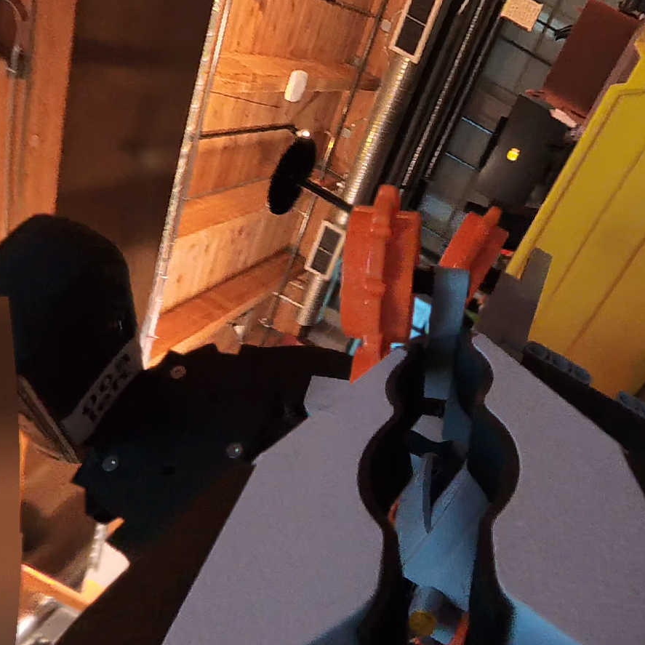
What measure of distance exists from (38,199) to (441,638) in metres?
3.71

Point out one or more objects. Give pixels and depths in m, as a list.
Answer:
- grey strap (107, 395): 0.218 m

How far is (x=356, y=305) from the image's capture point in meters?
0.13

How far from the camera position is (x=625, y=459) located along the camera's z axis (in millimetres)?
84

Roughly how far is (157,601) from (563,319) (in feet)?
0.94

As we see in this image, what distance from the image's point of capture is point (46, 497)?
15.166 ft

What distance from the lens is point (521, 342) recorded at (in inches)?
6.67

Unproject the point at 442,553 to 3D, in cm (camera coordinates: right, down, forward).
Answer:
(3.5, 6.6, 15.8)

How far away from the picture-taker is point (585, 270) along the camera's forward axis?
0.974 ft

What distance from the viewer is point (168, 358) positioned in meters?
0.24

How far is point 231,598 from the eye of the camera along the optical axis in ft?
0.24

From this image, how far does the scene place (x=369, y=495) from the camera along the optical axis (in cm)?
8.7

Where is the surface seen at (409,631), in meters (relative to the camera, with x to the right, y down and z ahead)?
(0.026, 0.092, 0.163)
